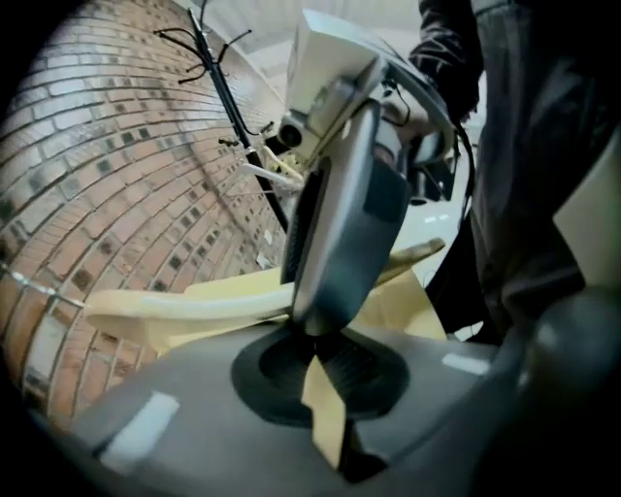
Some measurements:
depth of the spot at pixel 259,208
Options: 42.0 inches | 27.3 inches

42.0 inches

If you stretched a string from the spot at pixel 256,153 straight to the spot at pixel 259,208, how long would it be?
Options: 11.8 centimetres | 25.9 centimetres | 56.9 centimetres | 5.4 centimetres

56.9 centimetres

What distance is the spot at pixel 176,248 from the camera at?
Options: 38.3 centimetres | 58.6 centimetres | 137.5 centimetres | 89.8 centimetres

38.3 centimetres

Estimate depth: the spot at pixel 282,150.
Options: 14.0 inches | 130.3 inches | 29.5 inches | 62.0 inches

62.0 inches

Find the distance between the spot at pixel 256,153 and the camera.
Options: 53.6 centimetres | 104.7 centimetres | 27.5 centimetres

53.6 centimetres

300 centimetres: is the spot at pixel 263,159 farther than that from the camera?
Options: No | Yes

No

